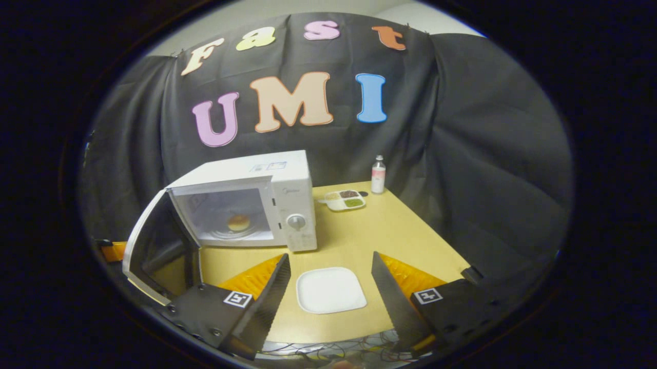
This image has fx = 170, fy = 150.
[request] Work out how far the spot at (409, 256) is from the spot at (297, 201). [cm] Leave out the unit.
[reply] 34.3
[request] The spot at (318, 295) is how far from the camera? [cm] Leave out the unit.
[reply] 28.7
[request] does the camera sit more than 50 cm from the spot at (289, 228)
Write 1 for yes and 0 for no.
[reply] 0
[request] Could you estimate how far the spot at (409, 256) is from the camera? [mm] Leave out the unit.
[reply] 377
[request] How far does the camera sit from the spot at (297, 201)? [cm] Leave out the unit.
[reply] 35.0
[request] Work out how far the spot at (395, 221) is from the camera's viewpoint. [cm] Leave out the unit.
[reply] 53.3
